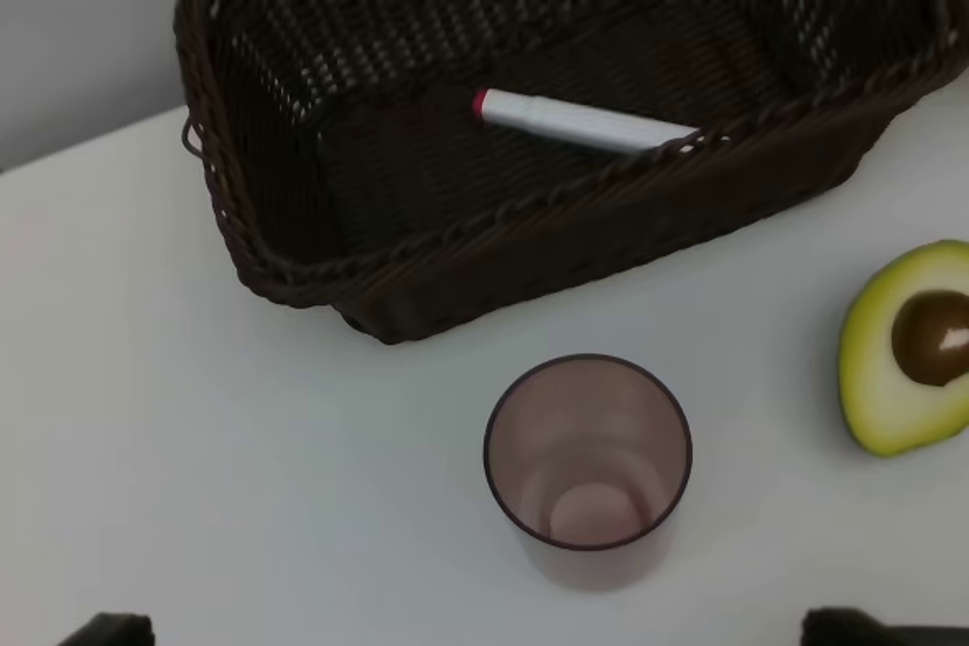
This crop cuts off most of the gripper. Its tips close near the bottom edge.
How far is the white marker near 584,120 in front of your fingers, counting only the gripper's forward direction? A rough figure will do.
Close to 39 cm.
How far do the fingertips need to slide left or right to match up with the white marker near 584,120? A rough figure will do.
6 cm to the right, approximately.
